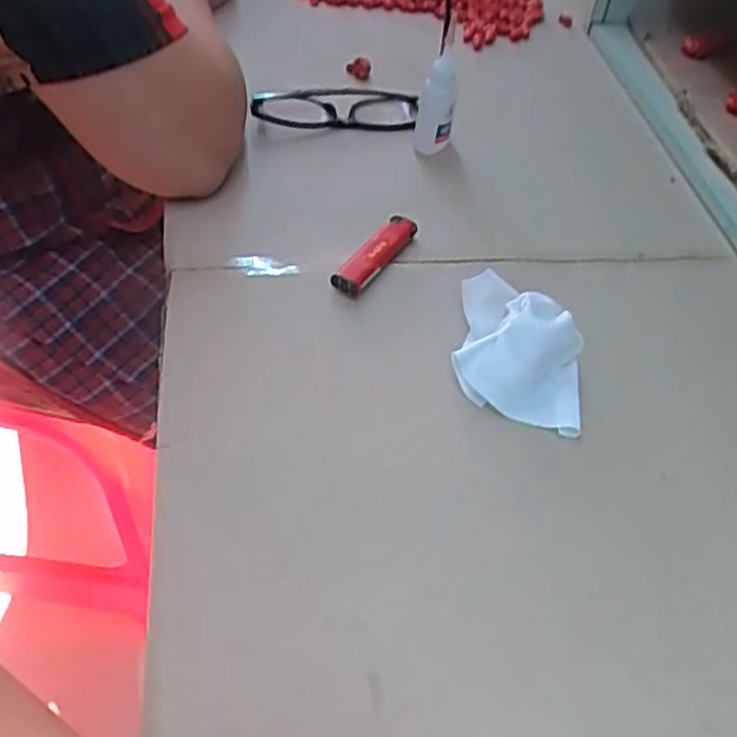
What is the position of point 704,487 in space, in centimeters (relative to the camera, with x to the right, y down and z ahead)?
(16.5, 5.8, 37.9)

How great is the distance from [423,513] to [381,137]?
1.044ft

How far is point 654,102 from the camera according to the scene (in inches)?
24.32

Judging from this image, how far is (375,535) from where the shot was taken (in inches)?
13.36

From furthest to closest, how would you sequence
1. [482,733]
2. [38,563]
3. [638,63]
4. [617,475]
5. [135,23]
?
[38,563] > [638,63] > [135,23] > [617,475] > [482,733]

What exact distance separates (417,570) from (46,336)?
1.289 ft

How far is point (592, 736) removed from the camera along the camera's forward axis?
296 mm

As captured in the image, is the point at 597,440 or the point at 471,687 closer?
the point at 471,687

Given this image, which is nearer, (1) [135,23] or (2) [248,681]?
(2) [248,681]

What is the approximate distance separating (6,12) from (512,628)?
1.378ft

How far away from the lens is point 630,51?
0.678 metres

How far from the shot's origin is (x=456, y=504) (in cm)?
35.8

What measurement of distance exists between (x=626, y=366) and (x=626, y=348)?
14 millimetres

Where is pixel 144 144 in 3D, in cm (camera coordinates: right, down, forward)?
(-13.8, -13.8, 47.8)

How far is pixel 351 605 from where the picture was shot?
1.053 ft

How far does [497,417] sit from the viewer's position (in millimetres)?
400

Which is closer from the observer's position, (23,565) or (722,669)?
(722,669)

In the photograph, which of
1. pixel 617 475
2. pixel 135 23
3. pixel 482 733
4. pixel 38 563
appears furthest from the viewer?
pixel 38 563

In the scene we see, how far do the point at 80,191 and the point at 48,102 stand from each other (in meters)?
0.161

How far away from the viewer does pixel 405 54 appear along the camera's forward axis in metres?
0.649

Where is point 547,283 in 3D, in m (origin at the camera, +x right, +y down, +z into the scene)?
(0.110, -0.052, 0.474)

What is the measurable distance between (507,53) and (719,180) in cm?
22.8

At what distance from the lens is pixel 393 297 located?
450 mm
